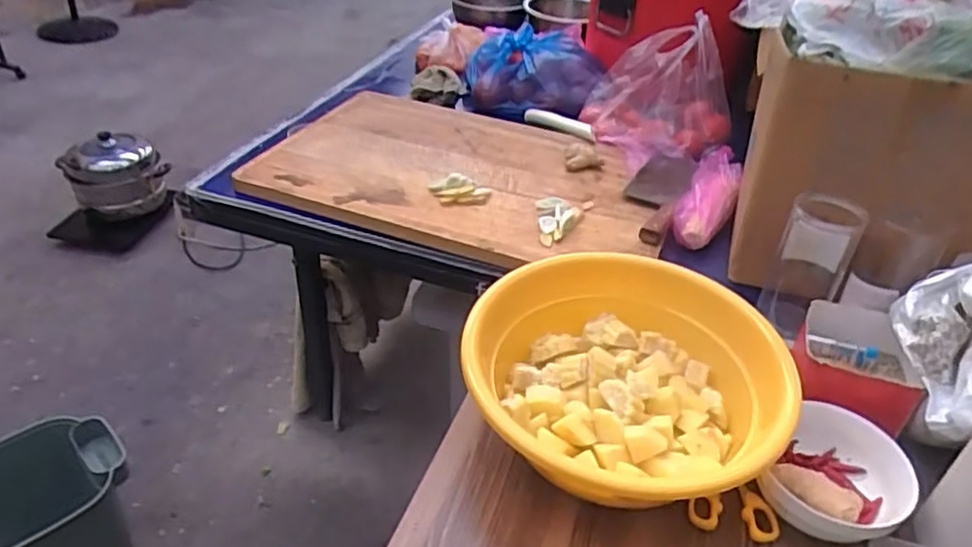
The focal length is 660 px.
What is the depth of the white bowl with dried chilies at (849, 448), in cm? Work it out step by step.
Endpoints: (791, 436), (915, 509)
Actual size ≈ 14.8 cm
Apparent size = √((915 - 791)² + (509 - 436)²) = 144 px
Distance from the camera = focal length × actual size / apparent size = 660 × 14.8 / 144 = 67.8 cm
